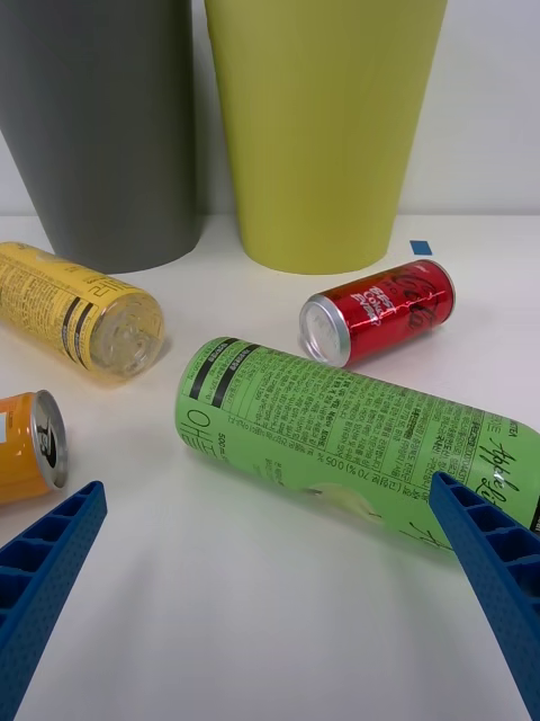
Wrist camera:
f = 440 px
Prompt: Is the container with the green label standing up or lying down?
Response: It is lying on its side.

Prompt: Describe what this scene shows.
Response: Several drink containers with colourful labels or printing are scattered on a smooth white surface. Behind them stand a dark grey bin and a yellow-green bin against a pale wall. Two blue gripper fingers reach in from the lower corners.

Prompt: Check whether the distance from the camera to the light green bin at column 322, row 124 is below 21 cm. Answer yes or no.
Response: no

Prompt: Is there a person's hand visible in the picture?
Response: No, there isn't.

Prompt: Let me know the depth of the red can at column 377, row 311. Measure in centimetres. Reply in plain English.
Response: The image puts the red can at column 377, row 311 at a depth of 28.7 cm.

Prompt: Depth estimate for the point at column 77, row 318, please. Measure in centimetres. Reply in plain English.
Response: From where the picture was taken, the point at column 77, row 318 is about 26.8 cm away.

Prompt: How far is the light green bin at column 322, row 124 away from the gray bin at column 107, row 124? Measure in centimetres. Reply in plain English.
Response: Going straight from the light green bin at column 322, row 124 to the gray bin at column 107, row 124 covers 17.1 cm.

